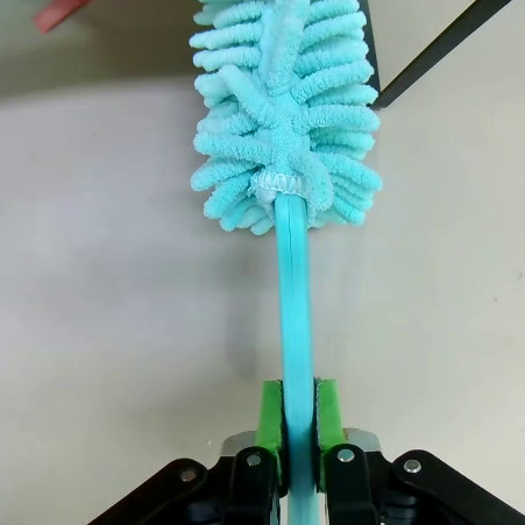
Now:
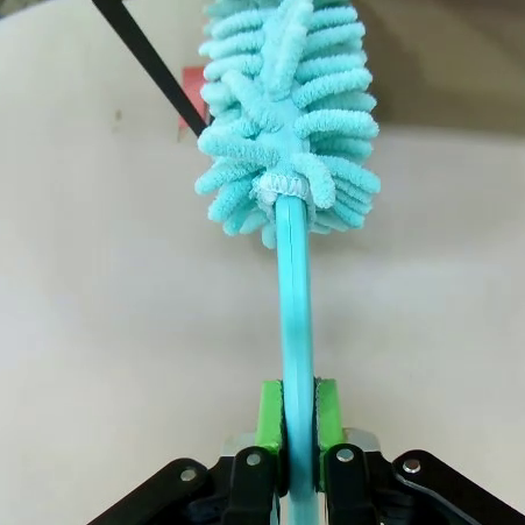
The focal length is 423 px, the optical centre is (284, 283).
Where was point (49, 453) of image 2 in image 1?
out of view
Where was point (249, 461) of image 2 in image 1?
on the gripper
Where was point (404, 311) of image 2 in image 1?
out of view
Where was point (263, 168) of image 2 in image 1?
moved
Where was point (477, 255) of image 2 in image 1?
out of view
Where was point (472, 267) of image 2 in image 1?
out of view
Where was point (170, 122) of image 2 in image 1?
out of view
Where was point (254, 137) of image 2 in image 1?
moved
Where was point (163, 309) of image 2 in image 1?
out of view
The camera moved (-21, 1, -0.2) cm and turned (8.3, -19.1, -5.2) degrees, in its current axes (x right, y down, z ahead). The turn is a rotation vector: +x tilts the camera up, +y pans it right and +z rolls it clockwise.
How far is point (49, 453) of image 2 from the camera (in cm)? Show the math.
In image 1: out of view, so can't triangulate
Estimated depth ≈ 26.6 cm
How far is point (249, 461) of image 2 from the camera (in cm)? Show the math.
In image 1: it moves with the camera, so can't triangulate
Estimated depth ≈ 10.5 cm
